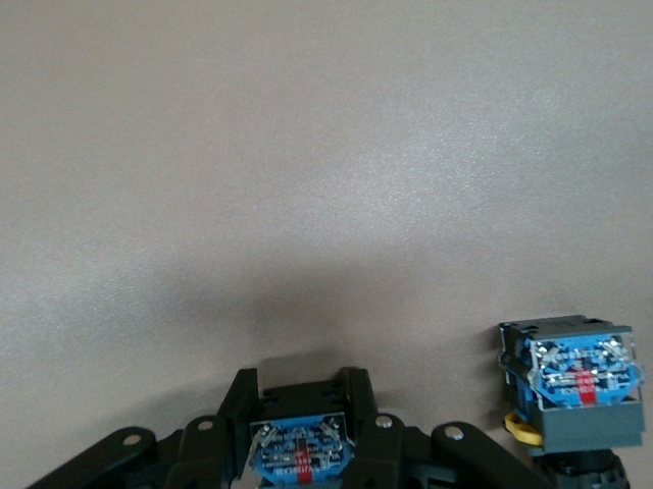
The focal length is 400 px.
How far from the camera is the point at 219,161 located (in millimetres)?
158

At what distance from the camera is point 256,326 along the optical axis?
0.523 feet

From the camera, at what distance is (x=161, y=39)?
0.158 meters

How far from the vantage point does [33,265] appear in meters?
0.164

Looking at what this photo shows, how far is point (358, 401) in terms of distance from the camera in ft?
0.428

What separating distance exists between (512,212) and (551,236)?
18 millimetres

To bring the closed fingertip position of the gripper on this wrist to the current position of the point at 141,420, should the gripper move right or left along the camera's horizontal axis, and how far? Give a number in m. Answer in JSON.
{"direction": "left", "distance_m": 0.067}

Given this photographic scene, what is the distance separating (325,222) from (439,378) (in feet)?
0.249

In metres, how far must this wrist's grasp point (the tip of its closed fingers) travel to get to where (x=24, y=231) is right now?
0.134

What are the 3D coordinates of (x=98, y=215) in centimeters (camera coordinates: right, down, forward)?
(-9.5, -1.3, 16.2)

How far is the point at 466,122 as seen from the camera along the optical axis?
0.152 metres

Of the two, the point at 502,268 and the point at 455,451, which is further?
the point at 502,268

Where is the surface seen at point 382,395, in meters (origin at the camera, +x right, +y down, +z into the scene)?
(0.021, 0.060, 0.157)

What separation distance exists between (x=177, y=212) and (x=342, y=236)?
68mm

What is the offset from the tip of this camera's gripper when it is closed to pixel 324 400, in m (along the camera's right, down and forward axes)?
(0.009, -0.005, -0.024)

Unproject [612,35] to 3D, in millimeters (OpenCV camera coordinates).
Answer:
(107, -80, 147)

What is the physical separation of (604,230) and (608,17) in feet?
0.263

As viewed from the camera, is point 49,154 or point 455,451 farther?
point 49,154

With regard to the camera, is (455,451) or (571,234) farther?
(571,234)

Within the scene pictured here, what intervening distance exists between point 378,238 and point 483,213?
0.137 ft

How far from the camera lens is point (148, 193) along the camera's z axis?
16.1cm

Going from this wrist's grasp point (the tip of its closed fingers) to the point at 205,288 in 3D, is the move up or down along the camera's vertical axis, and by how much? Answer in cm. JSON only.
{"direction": "up", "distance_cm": 4.2}

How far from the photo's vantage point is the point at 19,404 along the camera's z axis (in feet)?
0.546

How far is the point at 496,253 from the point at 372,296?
0.051m

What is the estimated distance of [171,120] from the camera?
0.159m
